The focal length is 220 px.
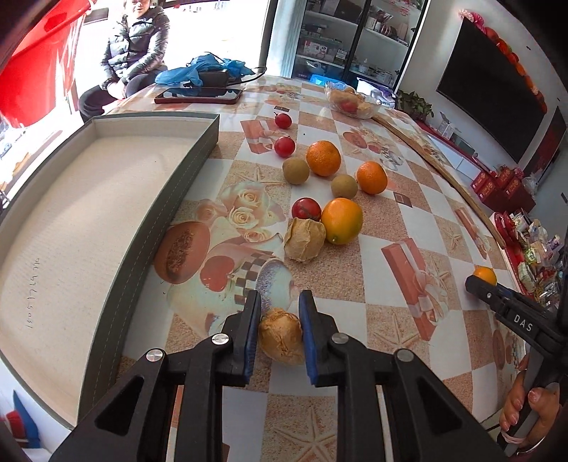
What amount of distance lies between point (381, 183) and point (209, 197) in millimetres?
168

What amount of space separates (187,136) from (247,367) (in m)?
0.247

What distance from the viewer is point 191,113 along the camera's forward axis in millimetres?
200

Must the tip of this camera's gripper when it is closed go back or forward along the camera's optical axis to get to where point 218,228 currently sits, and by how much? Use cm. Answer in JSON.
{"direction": "forward", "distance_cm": 2.8}

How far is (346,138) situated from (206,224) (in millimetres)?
256

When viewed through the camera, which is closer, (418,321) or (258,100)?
(418,321)

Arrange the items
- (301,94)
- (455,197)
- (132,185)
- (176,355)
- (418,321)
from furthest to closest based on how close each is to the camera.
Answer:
1. (301,94)
2. (455,197)
3. (132,185)
4. (418,321)
5. (176,355)

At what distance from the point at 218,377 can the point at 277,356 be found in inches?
1.56

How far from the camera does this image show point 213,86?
1.142ft

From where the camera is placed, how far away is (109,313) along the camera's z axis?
0.081 m

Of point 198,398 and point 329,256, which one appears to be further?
point 329,256

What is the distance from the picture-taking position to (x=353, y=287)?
150 millimetres

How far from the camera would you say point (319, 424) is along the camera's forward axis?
0.092 metres

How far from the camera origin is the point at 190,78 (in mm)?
325

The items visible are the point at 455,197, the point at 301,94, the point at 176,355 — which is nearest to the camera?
the point at 176,355

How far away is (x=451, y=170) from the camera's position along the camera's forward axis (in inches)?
13.52

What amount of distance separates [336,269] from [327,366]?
9.6 centimetres

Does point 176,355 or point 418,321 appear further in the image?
point 418,321

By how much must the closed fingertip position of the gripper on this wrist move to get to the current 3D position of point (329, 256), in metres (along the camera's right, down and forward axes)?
(0.039, -0.025, 0.032)

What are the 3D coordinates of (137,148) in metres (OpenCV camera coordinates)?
(-0.165, -0.110, 0.200)

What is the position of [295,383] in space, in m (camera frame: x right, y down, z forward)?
(0.009, 0.080, 0.106)

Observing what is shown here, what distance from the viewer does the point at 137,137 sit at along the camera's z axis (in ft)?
0.702

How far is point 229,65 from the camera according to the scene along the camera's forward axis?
38.1 cm

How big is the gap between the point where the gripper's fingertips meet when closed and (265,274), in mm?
21

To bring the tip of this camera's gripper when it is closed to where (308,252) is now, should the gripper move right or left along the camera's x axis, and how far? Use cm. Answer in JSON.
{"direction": "right", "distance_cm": 2.0}

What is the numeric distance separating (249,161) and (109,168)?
159mm

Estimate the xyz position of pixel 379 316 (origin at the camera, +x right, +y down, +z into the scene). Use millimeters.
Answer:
(73, 53, 140)
